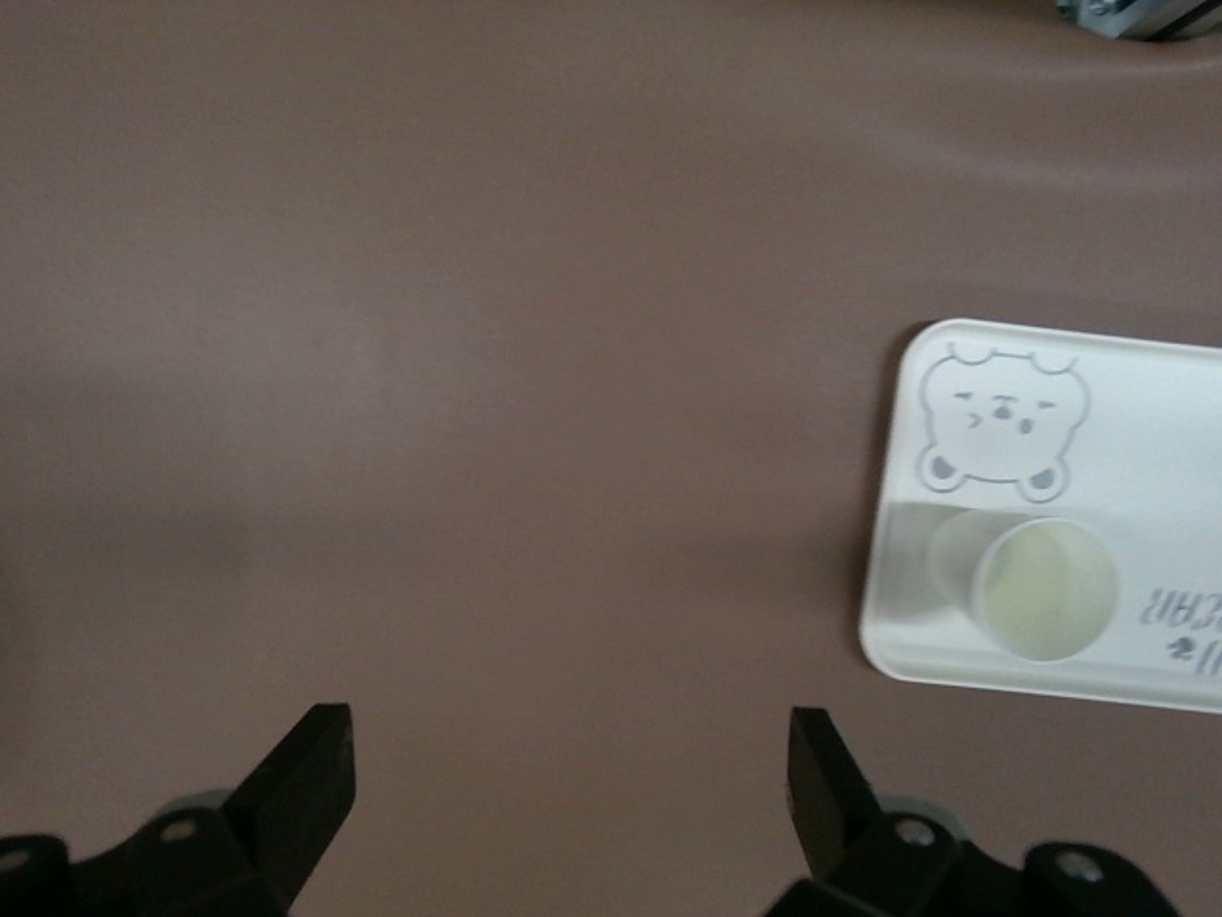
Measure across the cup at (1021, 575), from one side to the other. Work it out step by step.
Physical size ≈ 7.1 cm
Edge pixels: (1013, 655), (1028, 516)
Size in pixels = √((1028 − 1013)² + (655 − 516)²) = 140 px
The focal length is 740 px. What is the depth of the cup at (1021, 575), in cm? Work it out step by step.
Distance = focal length × physical size ÷ size in pixels = 740 × 7.1 ÷ 140 = 37.5 cm
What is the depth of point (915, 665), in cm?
45.6
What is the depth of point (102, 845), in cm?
47.5
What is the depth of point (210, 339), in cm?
44.1
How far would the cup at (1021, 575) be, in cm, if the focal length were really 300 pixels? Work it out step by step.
Distance = focal length × physical size ÷ size in pixels = 300 × 7.1 ÷ 140 = 15.2 cm
